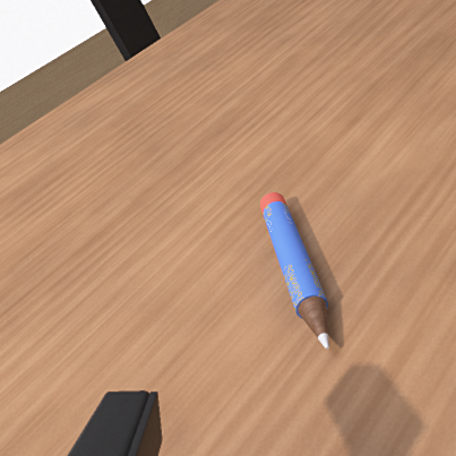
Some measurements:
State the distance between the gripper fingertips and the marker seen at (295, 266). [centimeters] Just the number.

8.4

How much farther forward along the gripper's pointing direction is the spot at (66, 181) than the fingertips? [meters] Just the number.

0.251

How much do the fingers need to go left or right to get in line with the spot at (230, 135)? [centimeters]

3.9 left

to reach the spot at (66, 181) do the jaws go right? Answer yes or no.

no

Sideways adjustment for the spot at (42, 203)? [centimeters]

16.8 left

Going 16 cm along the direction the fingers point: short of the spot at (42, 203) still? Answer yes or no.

yes

